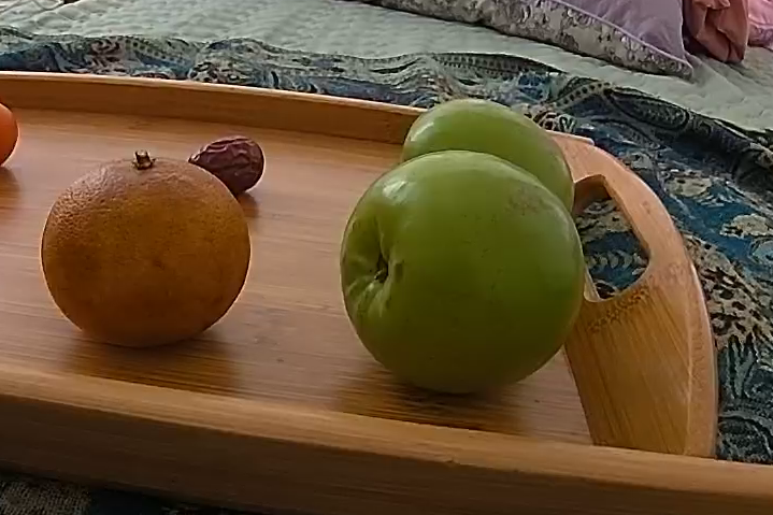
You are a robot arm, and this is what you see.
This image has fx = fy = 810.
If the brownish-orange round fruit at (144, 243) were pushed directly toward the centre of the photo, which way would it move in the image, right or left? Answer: right
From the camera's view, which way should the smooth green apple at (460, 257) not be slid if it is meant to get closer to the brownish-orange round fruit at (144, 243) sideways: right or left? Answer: right
